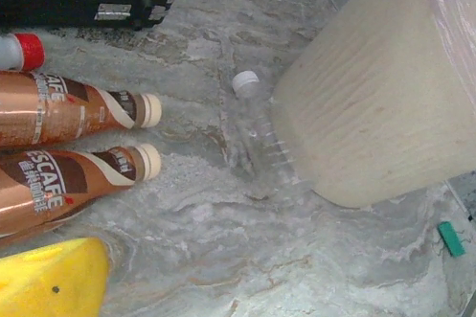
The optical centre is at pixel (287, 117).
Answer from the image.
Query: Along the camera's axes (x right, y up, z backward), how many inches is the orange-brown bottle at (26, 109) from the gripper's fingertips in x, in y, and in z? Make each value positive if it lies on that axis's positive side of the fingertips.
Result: (-7.2, 1.6, -6.5)
